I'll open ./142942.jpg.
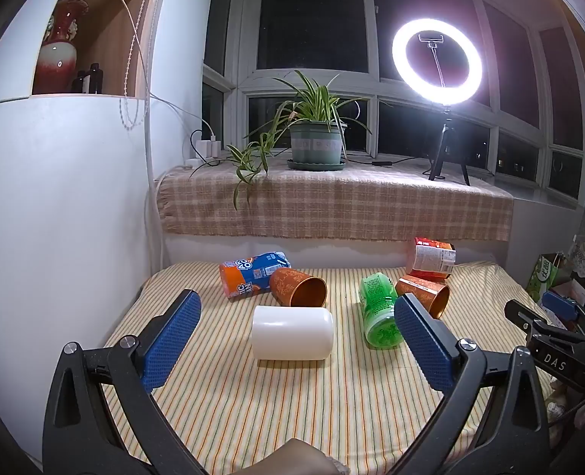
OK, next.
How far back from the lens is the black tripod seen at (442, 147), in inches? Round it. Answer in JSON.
{"estimate_in": 18}
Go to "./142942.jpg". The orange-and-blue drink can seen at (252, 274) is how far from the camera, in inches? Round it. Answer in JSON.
{"estimate_in": 15}
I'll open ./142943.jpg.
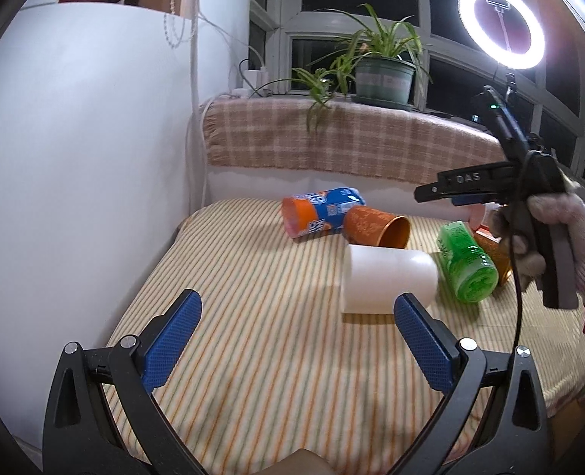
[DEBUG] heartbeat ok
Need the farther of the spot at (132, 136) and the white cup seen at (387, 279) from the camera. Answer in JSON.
{"estimate": "spot at (132, 136)"}
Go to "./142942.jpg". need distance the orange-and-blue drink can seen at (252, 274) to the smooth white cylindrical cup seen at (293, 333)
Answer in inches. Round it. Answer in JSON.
{"estimate_in": 6}
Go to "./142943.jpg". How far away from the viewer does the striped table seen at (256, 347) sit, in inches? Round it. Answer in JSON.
{"estimate_in": 8}
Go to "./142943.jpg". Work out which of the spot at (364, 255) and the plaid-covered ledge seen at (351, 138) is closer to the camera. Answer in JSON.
{"estimate": "spot at (364, 255)"}
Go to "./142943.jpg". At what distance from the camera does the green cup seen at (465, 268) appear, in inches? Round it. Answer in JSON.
{"estimate_in": 9}
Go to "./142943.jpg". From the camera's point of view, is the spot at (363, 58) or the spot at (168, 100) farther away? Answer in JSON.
{"estimate": "spot at (363, 58)"}
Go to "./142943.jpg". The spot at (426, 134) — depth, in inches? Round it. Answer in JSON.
{"estimate_in": 14}
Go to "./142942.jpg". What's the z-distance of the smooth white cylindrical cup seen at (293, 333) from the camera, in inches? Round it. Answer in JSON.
{"estimate_in": 10}
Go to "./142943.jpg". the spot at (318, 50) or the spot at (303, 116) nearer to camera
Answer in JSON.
{"estimate": "spot at (303, 116)"}
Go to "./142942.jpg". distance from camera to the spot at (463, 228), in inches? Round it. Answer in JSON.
{"estimate_in": 18}
